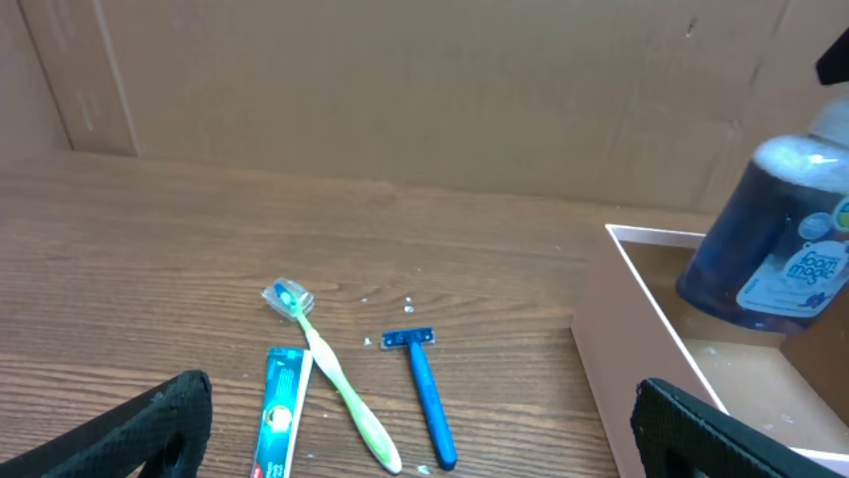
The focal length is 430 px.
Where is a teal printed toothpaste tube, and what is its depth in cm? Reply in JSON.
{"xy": [289, 360], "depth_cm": 30.3}
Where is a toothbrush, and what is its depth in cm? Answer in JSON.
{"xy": [284, 300], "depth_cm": 34.6}
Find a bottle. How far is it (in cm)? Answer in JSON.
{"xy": [764, 276], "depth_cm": 22.6}
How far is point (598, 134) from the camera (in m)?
0.571
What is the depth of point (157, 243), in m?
0.435
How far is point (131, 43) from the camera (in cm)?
53.8
